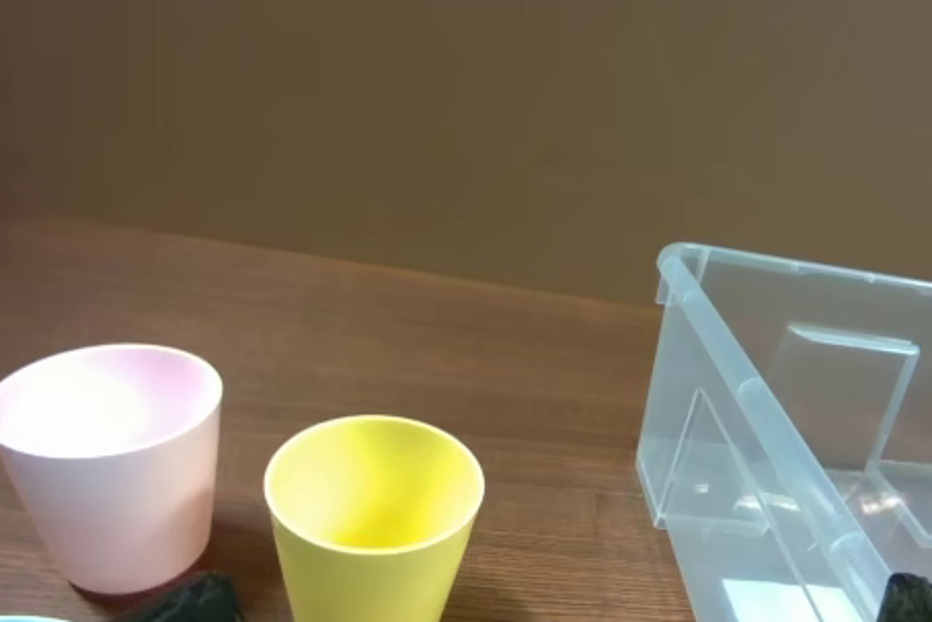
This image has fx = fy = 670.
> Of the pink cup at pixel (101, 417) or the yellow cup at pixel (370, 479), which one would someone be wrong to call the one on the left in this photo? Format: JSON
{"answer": "the yellow cup"}
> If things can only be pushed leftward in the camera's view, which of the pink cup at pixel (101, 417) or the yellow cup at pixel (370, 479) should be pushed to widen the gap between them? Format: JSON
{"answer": "the pink cup"}
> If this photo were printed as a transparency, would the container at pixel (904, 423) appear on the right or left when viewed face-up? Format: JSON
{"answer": "right"}
